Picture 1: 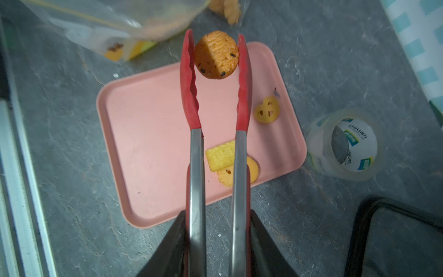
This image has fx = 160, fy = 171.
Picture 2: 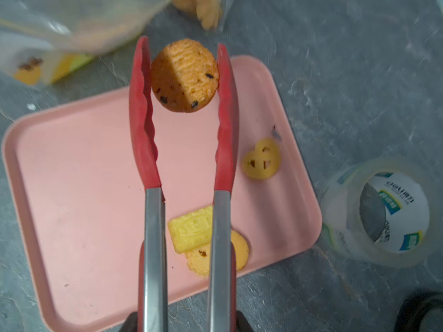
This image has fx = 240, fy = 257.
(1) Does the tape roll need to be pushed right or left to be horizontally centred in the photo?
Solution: left
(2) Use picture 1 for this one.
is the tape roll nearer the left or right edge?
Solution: right
